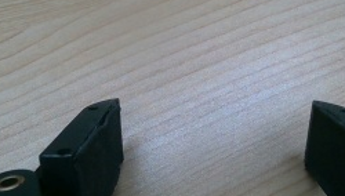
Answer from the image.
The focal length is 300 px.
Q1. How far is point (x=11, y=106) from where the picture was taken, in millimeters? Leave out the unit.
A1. 120

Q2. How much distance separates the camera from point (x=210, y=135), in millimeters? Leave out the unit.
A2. 110

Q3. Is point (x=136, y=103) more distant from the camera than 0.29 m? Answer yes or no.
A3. no

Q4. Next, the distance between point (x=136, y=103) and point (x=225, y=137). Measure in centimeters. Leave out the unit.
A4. 3.7

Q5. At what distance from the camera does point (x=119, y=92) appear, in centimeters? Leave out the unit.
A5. 12.1

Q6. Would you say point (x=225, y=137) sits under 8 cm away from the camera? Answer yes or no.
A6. no

